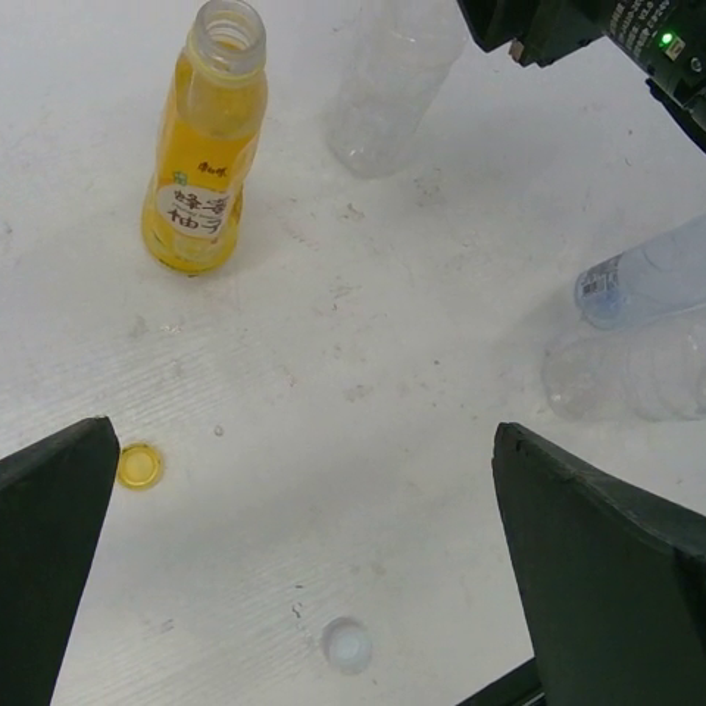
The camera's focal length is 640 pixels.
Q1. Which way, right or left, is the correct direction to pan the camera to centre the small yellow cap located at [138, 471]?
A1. left

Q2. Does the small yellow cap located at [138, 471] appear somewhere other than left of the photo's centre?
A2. no

